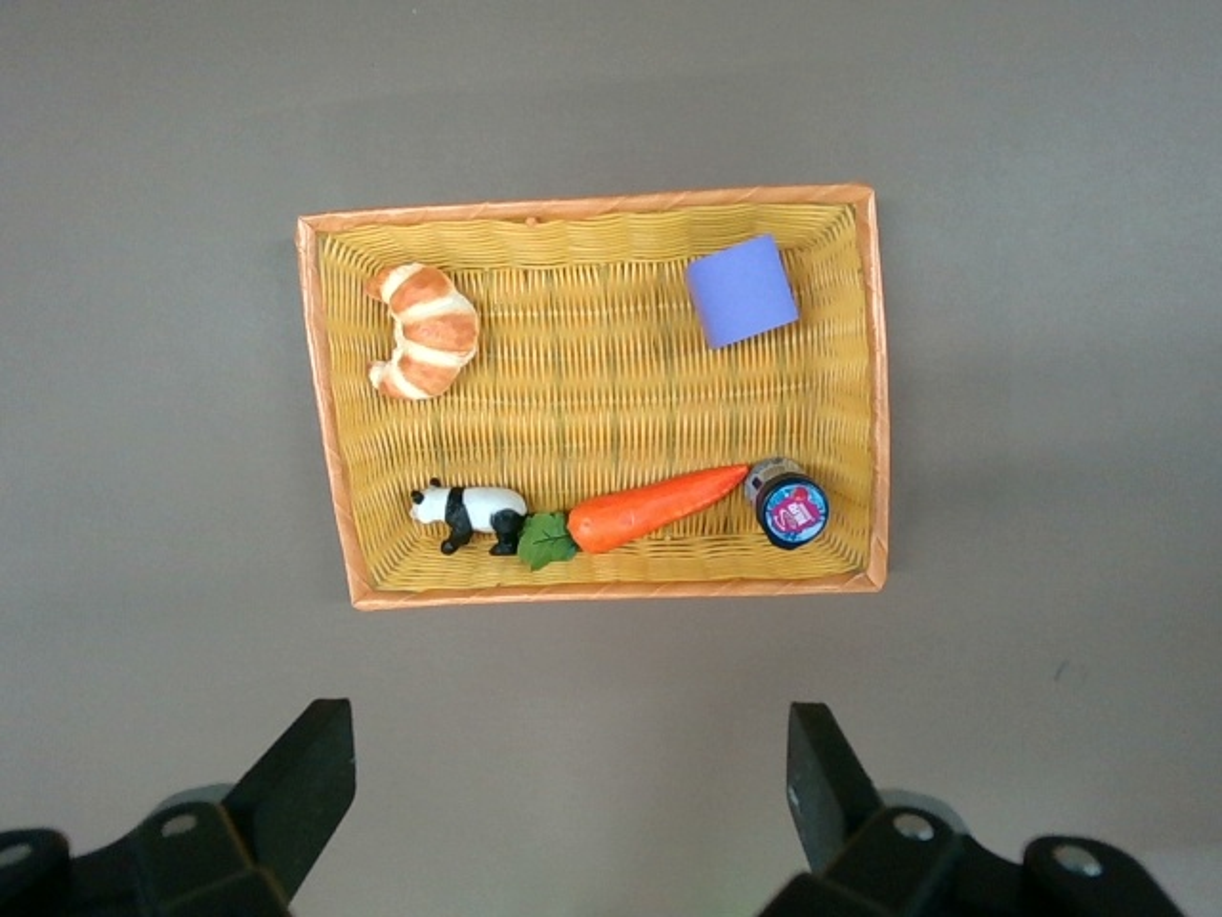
In three-dimensional space, how far apart are the basket at <592, 392> and the croissant at <434, 316>, in millimetres? Digits only.
132
I'm curious how long the basket is. Measure in millimetres. Digits only.
396
is the basket thinner than 520 mm across
Write 1 for yes and 0 for no.
1
